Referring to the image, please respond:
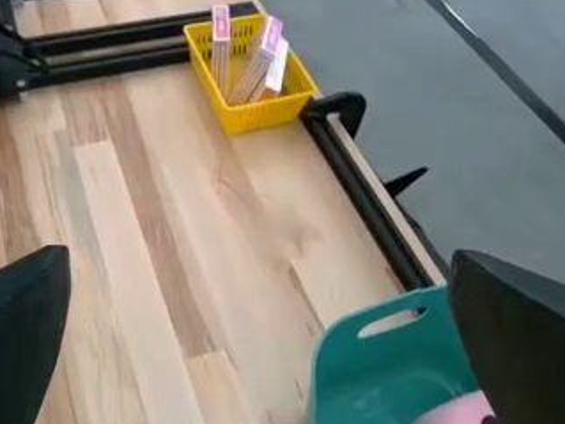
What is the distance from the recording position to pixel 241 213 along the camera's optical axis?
0.61 m

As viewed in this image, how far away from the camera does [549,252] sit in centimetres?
183.8

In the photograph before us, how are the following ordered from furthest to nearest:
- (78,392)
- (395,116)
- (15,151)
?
(395,116)
(15,151)
(78,392)

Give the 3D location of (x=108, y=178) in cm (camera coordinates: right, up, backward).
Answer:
(-18.8, 3.6, -60.2)

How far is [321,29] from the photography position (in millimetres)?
2327

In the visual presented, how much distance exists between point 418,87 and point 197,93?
1.65m

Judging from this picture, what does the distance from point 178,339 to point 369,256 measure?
0.21 m

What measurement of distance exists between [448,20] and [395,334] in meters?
2.32

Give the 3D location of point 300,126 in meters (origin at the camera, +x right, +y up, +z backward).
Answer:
(0.019, 0.104, -0.702)

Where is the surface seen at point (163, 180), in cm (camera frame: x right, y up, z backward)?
(-13.0, 3.5, -61.6)

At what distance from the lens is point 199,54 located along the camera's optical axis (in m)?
0.68

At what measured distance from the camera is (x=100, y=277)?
53.4cm

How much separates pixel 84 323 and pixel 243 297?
14.9cm

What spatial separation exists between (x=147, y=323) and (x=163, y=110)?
0.27 m

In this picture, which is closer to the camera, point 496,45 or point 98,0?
point 98,0

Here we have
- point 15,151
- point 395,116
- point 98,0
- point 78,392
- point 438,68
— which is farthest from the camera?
point 438,68

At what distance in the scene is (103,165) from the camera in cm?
61.2

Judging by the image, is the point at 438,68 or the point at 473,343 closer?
the point at 473,343

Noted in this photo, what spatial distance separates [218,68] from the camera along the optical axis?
65.4 cm

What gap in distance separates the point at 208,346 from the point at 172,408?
0.06 m

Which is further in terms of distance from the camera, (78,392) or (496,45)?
(496,45)

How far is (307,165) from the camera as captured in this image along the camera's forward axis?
0.67 m

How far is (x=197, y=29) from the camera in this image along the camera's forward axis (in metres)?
0.69
